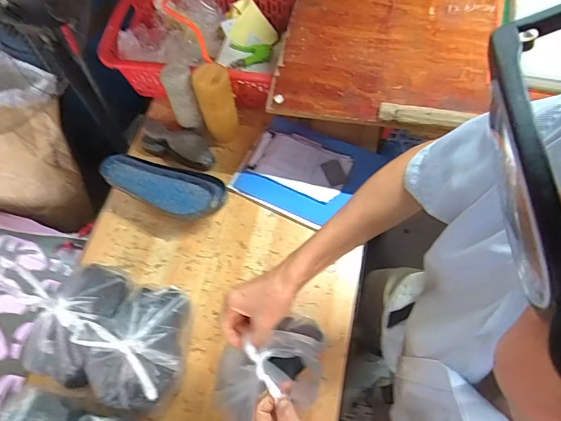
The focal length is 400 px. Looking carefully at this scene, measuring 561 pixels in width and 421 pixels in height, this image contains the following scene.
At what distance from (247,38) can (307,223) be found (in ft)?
1.90

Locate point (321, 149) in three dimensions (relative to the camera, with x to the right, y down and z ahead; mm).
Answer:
(99, -149, 973)

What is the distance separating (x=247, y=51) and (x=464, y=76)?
0.54 meters

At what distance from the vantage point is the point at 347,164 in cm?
94.0

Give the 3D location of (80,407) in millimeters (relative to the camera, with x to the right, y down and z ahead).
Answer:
(-371, 365, 746)

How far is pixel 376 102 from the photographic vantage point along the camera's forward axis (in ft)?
2.51

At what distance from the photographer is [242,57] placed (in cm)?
101.8

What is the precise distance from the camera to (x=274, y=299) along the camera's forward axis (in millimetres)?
531

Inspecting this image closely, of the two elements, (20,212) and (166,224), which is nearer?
(166,224)

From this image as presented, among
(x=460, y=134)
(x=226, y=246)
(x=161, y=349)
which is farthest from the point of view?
(x=226, y=246)

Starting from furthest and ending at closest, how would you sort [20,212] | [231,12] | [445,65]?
1. [20,212]
2. [231,12]
3. [445,65]

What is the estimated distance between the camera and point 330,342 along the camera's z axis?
0.79m

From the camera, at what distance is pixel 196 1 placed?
103.6 centimetres

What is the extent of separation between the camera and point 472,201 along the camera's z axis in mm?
381

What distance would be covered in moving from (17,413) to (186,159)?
0.59 meters

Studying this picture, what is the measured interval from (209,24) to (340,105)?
54.4 centimetres

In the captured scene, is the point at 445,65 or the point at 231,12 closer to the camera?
the point at 445,65

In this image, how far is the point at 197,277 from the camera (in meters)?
0.87

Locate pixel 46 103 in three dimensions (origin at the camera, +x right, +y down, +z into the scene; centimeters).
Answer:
(-76.4, -34.8, 131.3)

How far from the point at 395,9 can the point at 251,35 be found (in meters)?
0.42

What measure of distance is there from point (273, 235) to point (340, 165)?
0.747ft

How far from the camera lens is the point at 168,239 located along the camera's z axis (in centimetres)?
90.6

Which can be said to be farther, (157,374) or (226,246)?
(226,246)
